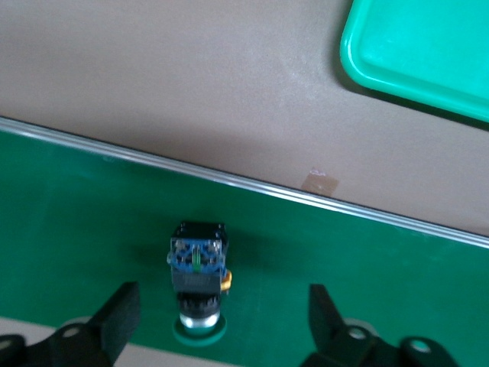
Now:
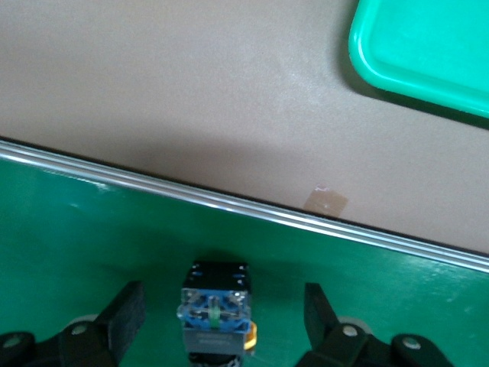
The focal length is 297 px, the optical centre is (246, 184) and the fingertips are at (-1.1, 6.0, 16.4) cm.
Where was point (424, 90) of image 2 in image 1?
[403, 89]
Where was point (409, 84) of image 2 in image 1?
[390, 83]
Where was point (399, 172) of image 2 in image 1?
[383, 158]
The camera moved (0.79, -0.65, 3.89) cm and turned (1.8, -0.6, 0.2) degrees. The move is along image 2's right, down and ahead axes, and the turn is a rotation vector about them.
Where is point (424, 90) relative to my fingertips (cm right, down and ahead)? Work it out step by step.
Match in image 1: (403, 89)
Lens distortion: small
With the camera's turn undone = (403, 89) rotated by (-1.8, 0.6, -0.2) degrees = (405, 98)
Shift in x = 405 - 424 = -19 px
Pixels from centre = 405 - 246 = 159 px
Depth = (focal length · move right - pixels from centre · move ahead) / shift = (297 · 0.79 - 159 · 3.89) / (-19) = (234.63 - 618.51) / (-19) = -383.88 / (-19) = 20.2 cm
Right of the camera ≈ 12.3 cm
Down from the camera ≈ -6.5 cm
From the fingertips = (right, down, depth) - fingertips = (12.3, -6.5, 20.2) - (-1.1, 6.0, 16.4) = (13.4, -12.5, 3.8) cm
Between the fingers? no
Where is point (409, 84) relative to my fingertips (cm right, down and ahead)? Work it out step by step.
Match in image 1: (390, 83)
Lens distortion: small
With the camera's turn undone = (390, 83) rotated by (-1.8, 0.6, -0.2) degrees = (392, 92)
Shift in x = 392 - 409 = -17 px
Pixels from centre = 392 - 246 = 146 px
Depth = (focal length · move right - pixels from centre · move ahead) / shift = (297 · 0.79 - 146 · 3.89) / (-17) = (234.63 - 567.94) / (-17) = -333.31 / (-17) = 19.6 cm
Right of the camera ≈ 10.9 cm
Down from the camera ≈ -6.7 cm
From the fingertips = (right, down, depth) - fingertips = (10.9, -6.7, 19.6) - (-1.1, 6.0, 16.4) = (12.0, -12.7, 3.2) cm
Between the fingers? no
